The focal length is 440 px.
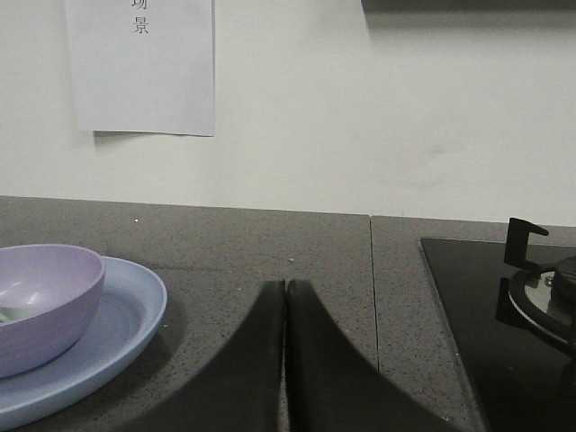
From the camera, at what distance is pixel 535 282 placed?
433mm

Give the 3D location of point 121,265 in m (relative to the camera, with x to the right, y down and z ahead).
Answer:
(-0.157, 0.062, 0.423)

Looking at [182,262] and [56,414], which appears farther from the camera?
[182,262]

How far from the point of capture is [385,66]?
0.62m

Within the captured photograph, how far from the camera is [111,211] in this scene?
2.272 feet

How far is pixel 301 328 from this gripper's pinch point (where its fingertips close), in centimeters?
3.0

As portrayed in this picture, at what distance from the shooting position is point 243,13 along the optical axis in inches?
24.58

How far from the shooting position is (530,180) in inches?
24.77

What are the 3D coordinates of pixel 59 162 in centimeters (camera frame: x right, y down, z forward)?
(-37.5, -6.1, 73.7)

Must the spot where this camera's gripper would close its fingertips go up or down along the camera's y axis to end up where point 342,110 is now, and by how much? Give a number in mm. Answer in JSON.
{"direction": "up", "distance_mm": 159}

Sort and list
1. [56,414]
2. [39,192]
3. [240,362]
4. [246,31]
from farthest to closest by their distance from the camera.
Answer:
[39,192], [246,31], [56,414], [240,362]

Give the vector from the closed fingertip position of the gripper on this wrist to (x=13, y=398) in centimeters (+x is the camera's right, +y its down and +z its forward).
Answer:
(-16.8, 9.1, 15.3)

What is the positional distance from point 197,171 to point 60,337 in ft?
1.42

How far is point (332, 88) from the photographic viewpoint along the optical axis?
2.087ft

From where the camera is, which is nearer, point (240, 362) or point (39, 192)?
point (240, 362)

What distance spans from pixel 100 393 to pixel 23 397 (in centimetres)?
4.4

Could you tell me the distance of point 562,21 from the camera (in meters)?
0.57

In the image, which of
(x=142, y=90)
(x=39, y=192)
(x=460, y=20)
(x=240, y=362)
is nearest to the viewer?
(x=240, y=362)

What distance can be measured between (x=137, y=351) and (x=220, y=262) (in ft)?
0.69

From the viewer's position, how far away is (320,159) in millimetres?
666

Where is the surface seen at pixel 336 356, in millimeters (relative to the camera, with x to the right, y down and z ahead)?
(9, 28, 80)

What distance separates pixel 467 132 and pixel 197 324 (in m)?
0.45

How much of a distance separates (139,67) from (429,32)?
41.5 cm

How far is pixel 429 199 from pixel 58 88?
0.59m

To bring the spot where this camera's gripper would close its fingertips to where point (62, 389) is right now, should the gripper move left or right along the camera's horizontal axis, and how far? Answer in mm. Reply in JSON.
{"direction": "left", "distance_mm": 126}

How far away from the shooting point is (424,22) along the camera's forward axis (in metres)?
0.59

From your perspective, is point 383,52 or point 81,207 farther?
point 81,207
